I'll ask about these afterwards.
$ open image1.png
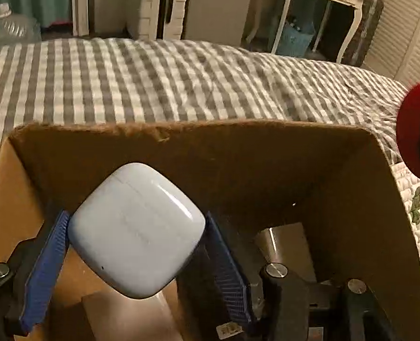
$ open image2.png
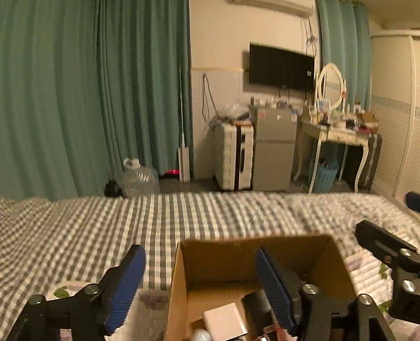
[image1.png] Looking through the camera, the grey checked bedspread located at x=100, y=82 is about 0.269 m away.
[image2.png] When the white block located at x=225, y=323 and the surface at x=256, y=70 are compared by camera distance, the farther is the surface at x=256, y=70.
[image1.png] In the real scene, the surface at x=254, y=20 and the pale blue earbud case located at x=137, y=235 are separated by 2.185 m, point to point.
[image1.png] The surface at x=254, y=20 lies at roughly 1.945 m from the camera.
